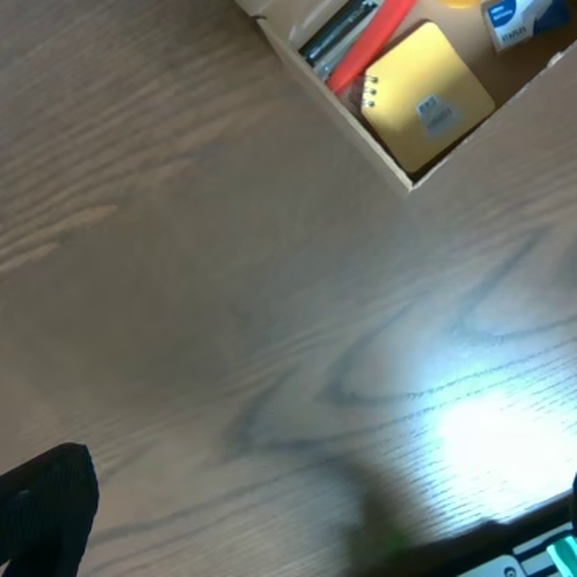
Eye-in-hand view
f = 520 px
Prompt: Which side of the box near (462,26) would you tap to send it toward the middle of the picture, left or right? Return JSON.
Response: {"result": "right"}

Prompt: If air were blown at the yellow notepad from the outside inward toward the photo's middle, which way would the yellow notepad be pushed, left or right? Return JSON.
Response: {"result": "left"}

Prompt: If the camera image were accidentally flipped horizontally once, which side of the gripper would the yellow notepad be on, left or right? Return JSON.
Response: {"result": "left"}

